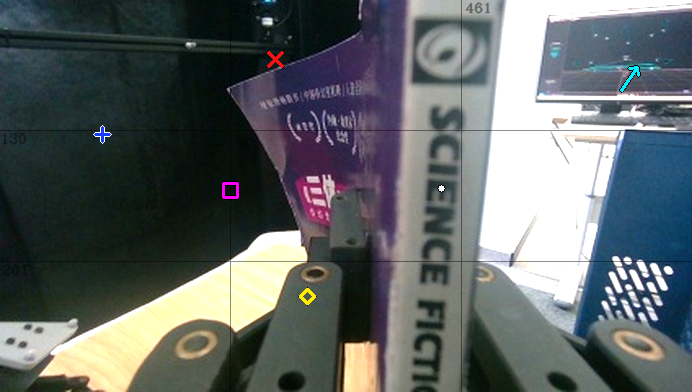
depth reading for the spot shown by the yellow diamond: 0.06 meters.
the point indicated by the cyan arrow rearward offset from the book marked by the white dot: 1.36 meters.
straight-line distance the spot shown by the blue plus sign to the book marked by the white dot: 1.29 meters.
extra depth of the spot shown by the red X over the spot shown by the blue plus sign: 0.46 meters.
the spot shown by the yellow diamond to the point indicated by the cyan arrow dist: 1.85 meters.
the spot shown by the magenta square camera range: 1.50 meters.
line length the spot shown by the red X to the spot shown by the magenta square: 0.60 meters.
